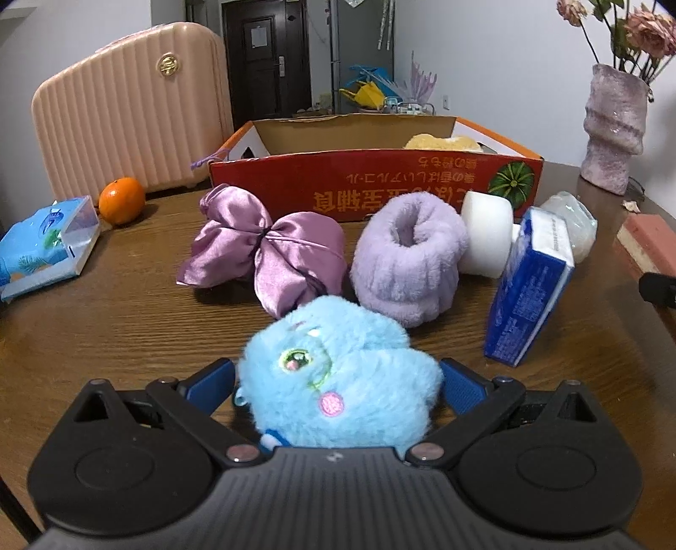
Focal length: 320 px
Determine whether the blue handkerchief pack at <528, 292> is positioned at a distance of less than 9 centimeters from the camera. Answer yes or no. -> no
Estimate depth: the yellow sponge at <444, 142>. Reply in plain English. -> 35.0 centimeters.
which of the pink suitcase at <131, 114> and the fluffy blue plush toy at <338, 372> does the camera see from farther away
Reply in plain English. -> The pink suitcase is the more distant one.
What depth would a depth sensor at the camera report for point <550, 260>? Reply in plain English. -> That's 11.5 centimeters.
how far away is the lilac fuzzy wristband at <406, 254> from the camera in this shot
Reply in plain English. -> Approximately 15.7 centimeters.
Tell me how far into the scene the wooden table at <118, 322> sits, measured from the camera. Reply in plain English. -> The wooden table at <118, 322> sits about 19.5 centimeters away.
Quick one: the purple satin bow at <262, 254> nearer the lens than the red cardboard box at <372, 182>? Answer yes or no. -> yes
